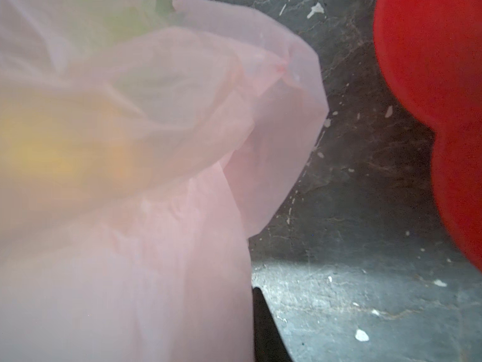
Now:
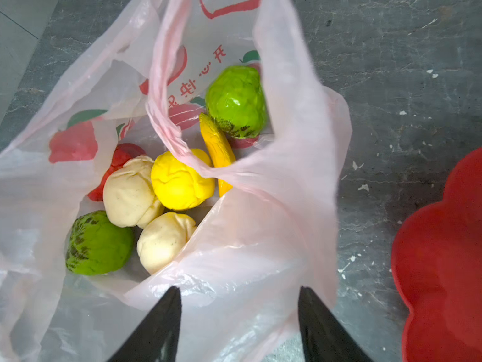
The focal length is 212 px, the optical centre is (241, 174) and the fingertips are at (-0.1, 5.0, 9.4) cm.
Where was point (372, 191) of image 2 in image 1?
[330, 7]
